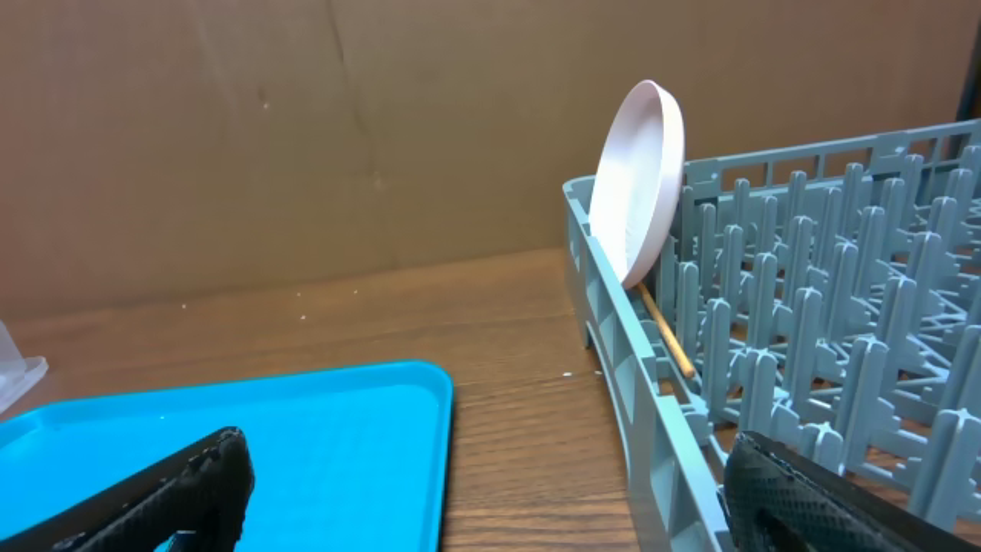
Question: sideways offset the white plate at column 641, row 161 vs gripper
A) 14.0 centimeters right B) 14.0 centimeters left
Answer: A)

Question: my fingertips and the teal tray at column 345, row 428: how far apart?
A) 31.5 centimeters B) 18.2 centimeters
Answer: A)

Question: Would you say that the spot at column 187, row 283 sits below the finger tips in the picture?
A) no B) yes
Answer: A)

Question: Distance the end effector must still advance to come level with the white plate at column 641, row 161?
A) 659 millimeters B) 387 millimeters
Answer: B)

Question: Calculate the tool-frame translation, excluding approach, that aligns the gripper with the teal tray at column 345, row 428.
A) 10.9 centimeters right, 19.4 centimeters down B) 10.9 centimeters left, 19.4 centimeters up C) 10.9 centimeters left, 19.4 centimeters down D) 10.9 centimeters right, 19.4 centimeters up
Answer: C)

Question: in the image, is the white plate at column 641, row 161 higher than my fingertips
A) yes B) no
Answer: A)

